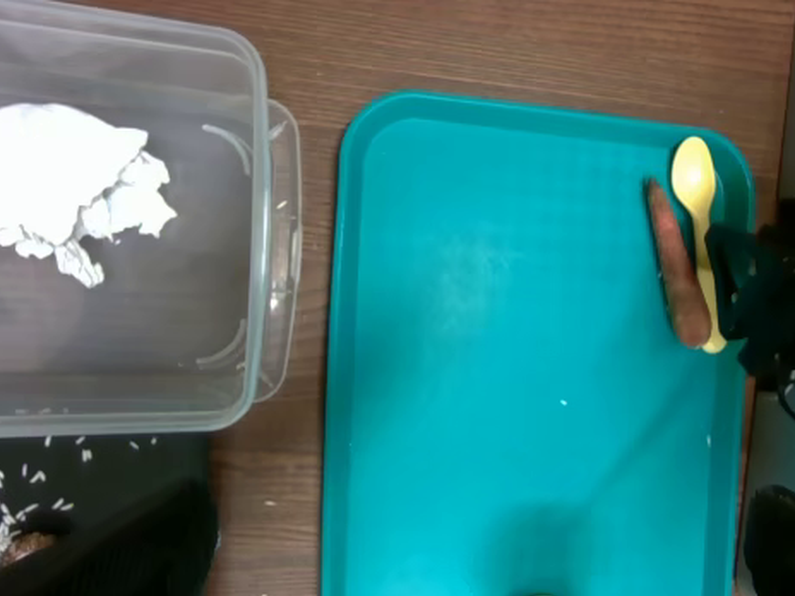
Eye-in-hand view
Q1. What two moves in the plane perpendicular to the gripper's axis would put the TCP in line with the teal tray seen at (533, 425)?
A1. right 36 mm, down 176 mm

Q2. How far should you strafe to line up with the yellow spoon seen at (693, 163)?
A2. right 153 mm

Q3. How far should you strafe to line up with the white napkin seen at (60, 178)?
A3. left 219 mm

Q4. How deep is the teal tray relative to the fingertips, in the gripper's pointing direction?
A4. 248 mm

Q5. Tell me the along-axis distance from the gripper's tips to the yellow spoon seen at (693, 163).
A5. 340 mm

